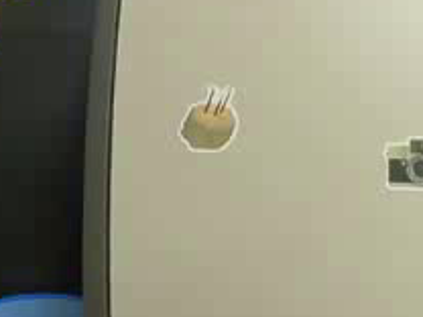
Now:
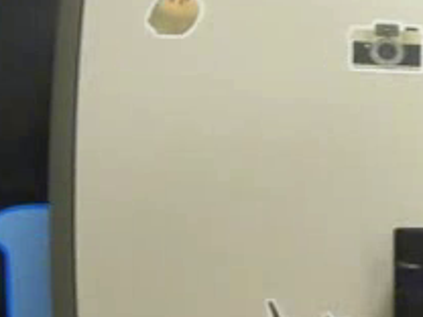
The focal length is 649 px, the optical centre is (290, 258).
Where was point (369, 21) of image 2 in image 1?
[403, 137]
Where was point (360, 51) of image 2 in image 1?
[396, 169]
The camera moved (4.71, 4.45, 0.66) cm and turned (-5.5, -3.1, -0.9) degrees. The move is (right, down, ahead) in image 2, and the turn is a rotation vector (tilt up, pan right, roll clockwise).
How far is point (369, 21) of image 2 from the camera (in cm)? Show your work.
Same point in image 1: (403, 137)
Lens distortion: too large to triangulate
Depth by eye ≈ 39.6 cm
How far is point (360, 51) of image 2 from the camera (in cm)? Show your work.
Same point in image 1: (396, 169)
Lens distortion: too large to triangulate
Depth by eye ≈ 39.8 cm
